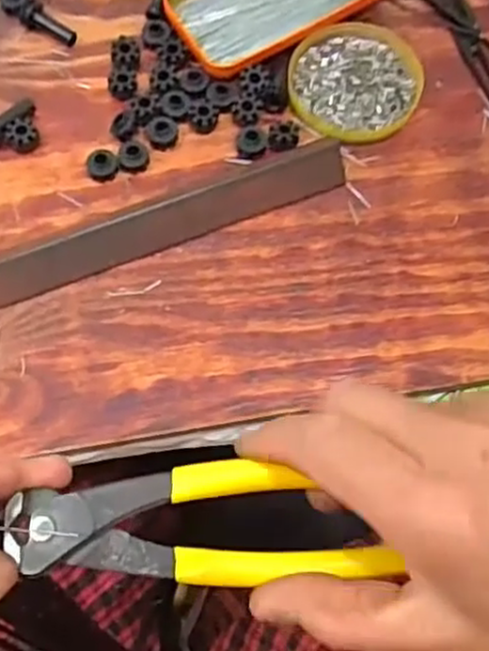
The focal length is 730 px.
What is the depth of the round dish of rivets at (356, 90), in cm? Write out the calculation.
Edges: (287, 82), (424, 82)
Actual size ≈ 8.7 cm
Size in the image = 424 - 287 = 137 px
Depth = focal length × actual size / size in the image = 730 × 8.7 / 137 = 46.4 cm
